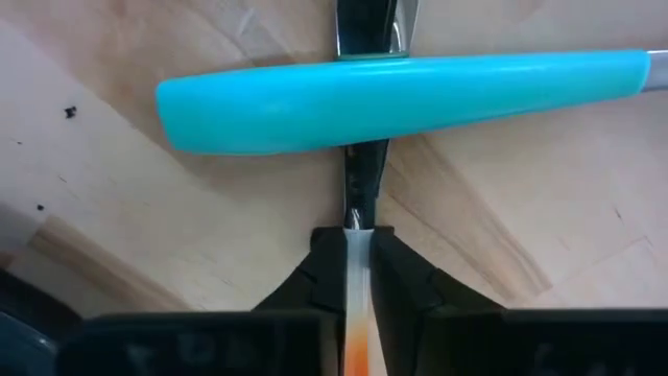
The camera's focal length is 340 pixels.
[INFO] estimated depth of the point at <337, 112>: 6.6 centimetres.
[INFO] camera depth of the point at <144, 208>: 8.1 centimetres.
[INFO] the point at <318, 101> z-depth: 6.5 centimetres.
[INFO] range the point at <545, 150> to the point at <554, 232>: 2.5 centimetres.
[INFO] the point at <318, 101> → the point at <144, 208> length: 5.0 centimetres.
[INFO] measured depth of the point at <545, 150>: 7.5 centimetres.
